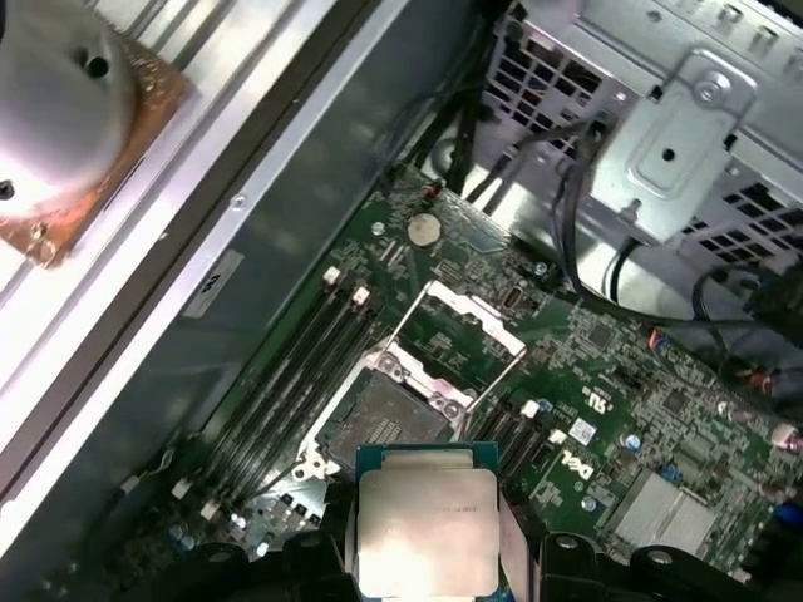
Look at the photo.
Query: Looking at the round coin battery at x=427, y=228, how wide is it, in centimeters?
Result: 2.0 cm.
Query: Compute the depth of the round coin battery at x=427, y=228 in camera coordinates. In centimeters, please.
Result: 29.7 cm.
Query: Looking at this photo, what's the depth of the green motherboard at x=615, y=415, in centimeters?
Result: 29.3 cm.
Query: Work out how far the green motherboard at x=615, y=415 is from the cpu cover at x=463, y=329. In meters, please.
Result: 0.103 m.
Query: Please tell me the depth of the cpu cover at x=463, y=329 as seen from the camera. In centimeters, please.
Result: 29.8 cm.
